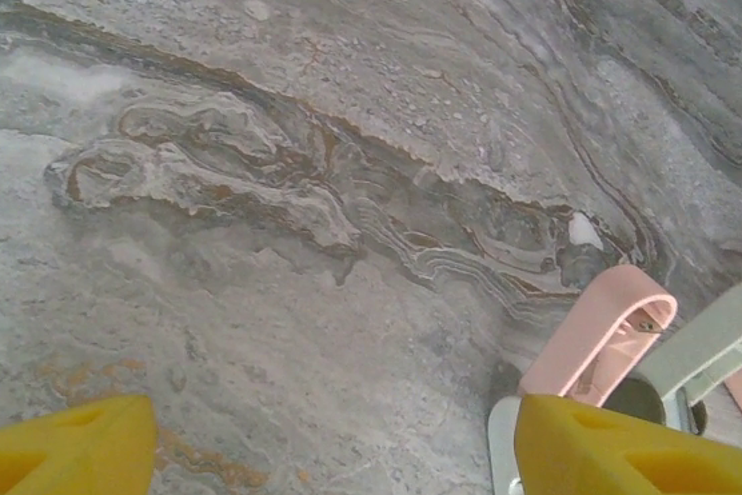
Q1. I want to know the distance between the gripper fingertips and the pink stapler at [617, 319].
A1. 9.9 centimetres

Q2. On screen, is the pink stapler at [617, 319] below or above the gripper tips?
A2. above

